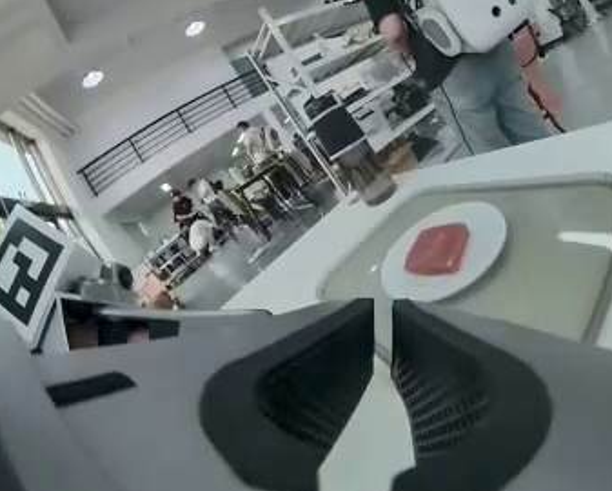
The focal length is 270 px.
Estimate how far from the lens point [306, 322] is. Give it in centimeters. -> 9.7 cm
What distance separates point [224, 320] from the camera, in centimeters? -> 18.4 cm
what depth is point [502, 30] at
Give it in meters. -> 0.441 m
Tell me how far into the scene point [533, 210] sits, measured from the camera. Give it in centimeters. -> 22.1 cm
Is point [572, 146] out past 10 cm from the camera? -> yep
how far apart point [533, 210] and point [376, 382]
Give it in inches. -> 9.0 in
